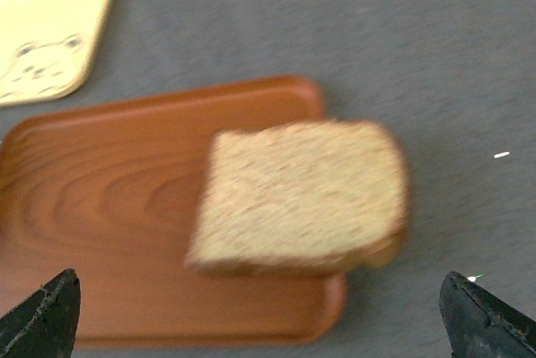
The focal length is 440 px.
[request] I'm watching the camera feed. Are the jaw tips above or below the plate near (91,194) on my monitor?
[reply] In the picture, the jaw tips are below the plate near (91,194).
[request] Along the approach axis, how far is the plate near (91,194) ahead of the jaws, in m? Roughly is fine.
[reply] It's 0.24 m.
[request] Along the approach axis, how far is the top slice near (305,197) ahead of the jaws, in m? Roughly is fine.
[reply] It's 0.17 m.
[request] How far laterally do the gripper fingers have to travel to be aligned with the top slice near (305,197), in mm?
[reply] Around 45 mm to the right.
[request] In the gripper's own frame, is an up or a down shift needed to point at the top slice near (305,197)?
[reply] Move the gripper down.
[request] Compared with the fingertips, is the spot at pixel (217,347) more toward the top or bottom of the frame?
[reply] The spot at pixel (217,347) is nearer the bottom of the frame than the fingertips.
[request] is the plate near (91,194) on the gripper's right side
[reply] no
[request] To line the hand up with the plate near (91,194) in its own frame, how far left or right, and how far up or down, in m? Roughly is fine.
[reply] Move 0.12 m to the left and 0.12 m down.
